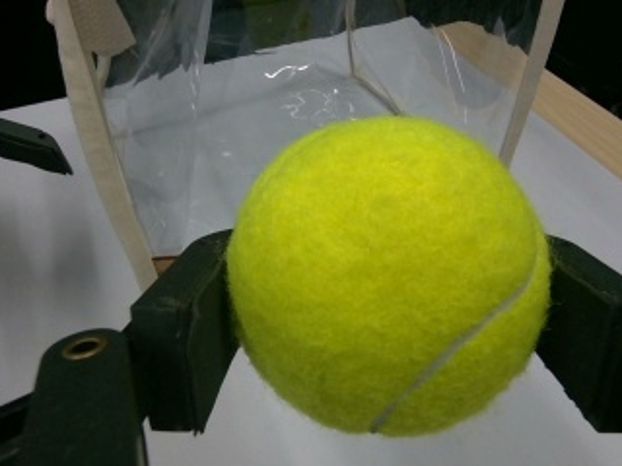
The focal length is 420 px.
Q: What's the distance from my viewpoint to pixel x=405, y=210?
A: ~6.7 cm.
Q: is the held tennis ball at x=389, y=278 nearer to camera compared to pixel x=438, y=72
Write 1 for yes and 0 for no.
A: 1
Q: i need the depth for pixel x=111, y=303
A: ~27.2 cm.
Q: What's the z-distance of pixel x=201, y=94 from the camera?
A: ~40.9 cm.
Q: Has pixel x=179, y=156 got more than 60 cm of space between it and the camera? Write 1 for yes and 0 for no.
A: 0
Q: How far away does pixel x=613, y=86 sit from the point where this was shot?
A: ~132.5 cm.
